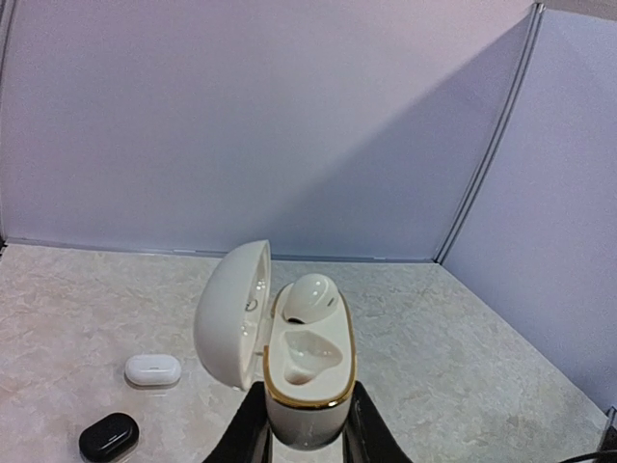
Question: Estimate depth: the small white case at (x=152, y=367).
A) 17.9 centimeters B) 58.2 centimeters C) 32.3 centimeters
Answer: C) 32.3 centimeters

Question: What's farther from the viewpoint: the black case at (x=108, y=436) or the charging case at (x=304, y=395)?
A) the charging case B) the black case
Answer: B) the black case

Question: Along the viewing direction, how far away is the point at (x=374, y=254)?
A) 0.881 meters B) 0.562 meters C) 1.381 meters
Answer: A) 0.881 meters

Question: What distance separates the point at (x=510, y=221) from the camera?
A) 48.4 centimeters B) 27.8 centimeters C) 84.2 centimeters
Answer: C) 84.2 centimeters

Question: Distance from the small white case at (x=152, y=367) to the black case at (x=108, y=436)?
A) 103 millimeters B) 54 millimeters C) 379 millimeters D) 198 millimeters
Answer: A) 103 millimeters

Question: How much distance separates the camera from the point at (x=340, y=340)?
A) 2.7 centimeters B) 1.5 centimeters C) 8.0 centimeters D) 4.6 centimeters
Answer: C) 8.0 centimeters

